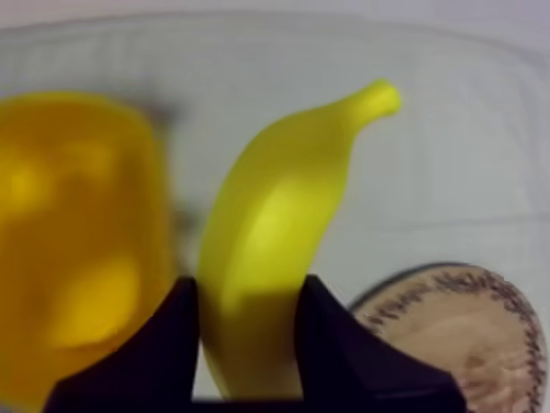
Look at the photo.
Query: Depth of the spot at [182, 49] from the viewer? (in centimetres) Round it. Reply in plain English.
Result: The spot at [182, 49] has a depth from the camera of 39 centimetres.
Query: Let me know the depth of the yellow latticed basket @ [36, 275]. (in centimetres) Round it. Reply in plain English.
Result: From the lens, the yellow latticed basket @ [36, 275] is about 33 centimetres away.
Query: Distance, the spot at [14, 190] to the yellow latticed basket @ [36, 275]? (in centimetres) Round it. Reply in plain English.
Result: The vector from the spot at [14, 190] to the yellow latticed basket @ [36, 275] has a length of 8 centimetres.
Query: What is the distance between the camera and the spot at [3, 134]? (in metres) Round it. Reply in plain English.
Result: From the lens, the spot at [3, 134] is about 0.29 metres away.
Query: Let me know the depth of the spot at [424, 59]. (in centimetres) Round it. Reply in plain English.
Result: The distance from the camera to the spot at [424, 59] is 43 centimetres.
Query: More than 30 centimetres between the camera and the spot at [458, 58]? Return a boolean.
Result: true
